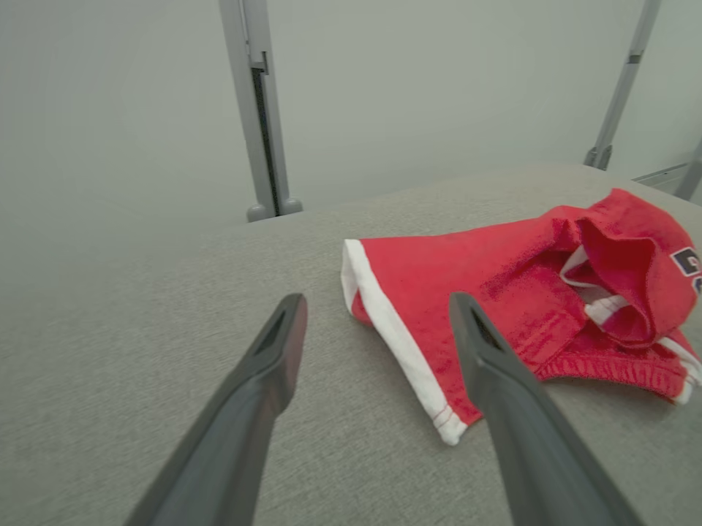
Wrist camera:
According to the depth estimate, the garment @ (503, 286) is 24 cm from the camera.
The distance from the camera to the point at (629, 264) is 21 cm.
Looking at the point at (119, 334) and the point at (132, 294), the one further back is the point at (132, 294).
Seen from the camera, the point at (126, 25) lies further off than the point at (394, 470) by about 35 cm.
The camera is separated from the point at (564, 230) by 24 cm.
